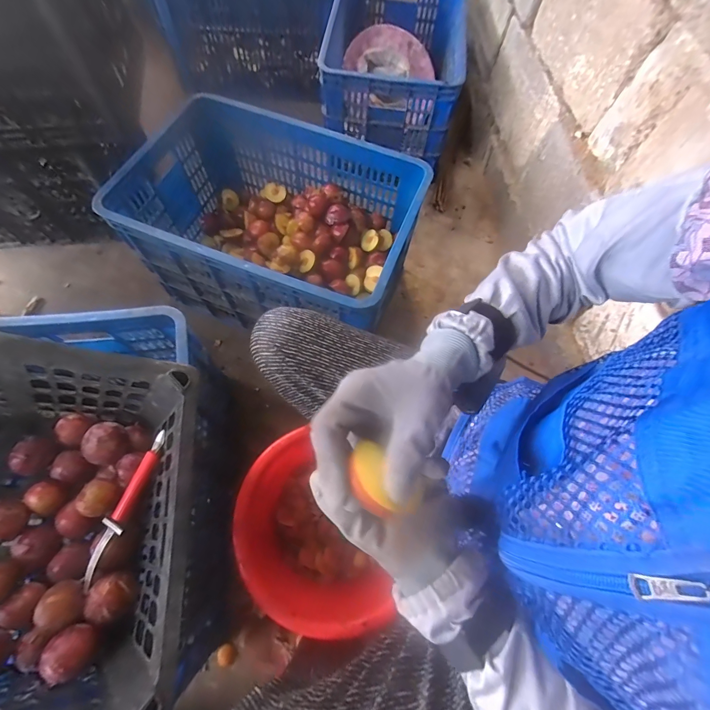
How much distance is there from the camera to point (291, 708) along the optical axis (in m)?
0.310

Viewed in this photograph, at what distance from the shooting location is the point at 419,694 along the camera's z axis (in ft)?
1.023

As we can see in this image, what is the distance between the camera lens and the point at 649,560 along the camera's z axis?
0.151 metres

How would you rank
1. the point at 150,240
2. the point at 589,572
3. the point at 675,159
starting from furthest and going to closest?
1. the point at 150,240
2. the point at 675,159
3. the point at 589,572

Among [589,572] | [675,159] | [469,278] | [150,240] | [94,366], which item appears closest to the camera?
[589,572]

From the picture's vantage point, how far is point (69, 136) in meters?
0.714

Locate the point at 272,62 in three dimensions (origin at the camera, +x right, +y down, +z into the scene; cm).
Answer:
(-26.5, -94.5, 114.8)

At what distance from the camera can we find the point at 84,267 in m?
0.923

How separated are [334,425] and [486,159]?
1.119 metres

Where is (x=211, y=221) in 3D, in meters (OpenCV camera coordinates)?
(-0.365, -0.341, 0.905)

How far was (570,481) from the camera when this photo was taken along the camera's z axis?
0.611 feet

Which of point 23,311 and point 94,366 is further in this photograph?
point 23,311

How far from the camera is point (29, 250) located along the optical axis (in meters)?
0.938

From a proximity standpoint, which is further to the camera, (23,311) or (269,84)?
(269,84)

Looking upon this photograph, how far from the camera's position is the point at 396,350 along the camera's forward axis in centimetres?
43.6

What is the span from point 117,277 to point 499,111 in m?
1.128

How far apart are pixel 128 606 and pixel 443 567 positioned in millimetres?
418

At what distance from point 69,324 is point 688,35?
0.966m

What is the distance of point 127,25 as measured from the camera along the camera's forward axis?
79.8 centimetres

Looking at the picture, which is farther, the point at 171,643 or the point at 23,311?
the point at 23,311

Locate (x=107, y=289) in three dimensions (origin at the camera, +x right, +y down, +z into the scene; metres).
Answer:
(-0.616, -0.163, 0.885)

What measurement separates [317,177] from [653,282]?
741 millimetres

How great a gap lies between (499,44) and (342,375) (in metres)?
1.073
